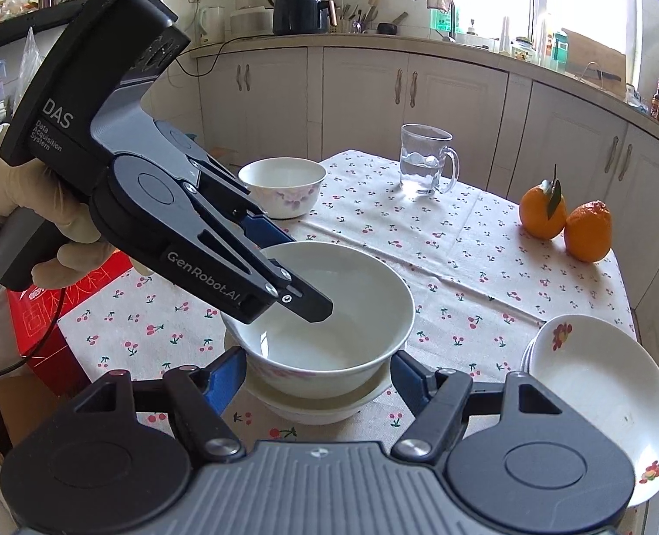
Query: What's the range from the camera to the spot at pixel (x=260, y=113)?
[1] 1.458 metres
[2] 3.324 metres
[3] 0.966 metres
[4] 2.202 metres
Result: 1
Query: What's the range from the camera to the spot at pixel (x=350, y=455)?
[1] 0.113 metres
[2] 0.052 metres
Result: 2
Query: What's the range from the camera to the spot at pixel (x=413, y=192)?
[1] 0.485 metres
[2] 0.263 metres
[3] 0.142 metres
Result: 1
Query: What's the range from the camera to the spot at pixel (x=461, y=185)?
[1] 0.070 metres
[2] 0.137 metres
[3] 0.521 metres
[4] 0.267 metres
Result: 3
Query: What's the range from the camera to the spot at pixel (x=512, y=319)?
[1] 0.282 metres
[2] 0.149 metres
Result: 1
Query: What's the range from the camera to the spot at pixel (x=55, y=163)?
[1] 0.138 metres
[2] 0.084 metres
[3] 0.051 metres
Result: 2
